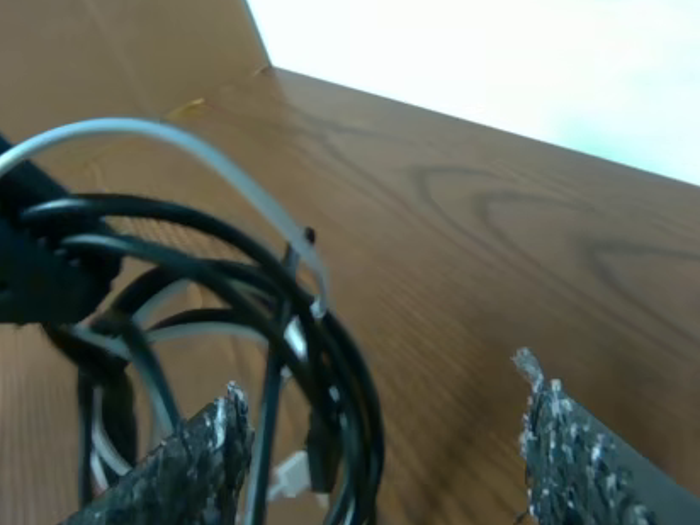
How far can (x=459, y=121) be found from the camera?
1.983ft

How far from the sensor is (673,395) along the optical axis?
300mm

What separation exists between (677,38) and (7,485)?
566 mm

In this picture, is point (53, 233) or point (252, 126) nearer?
point (53, 233)

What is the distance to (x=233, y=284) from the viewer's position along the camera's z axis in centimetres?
13.9

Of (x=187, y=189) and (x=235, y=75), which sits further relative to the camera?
(x=235, y=75)

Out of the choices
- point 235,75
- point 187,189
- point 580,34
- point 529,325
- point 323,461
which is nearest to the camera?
point 323,461

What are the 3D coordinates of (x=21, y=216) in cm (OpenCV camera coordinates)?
(-7.0, -1.0, 12.0)

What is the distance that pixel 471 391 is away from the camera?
34.3 centimetres

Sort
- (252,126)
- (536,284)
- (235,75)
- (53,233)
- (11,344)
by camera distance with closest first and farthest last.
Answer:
(53,233) < (536,284) < (11,344) < (252,126) < (235,75)

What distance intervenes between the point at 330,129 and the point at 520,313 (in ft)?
1.31

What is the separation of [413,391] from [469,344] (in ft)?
0.17

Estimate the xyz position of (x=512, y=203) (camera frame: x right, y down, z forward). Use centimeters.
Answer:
(14.1, -5.2, 47.0)

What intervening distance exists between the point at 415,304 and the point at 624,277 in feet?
0.48

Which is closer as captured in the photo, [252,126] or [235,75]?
[252,126]

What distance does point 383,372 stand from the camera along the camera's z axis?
376 millimetres

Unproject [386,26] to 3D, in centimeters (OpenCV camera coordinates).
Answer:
(4.3, -27.3, 62.6)

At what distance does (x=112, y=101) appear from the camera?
0.85m

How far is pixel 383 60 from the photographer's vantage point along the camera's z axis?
26.53 inches

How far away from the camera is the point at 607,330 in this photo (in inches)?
13.56

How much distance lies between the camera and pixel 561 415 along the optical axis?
0.266 feet

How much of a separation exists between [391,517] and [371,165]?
0.38 meters

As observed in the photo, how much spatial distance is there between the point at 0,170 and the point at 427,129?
0.54 meters
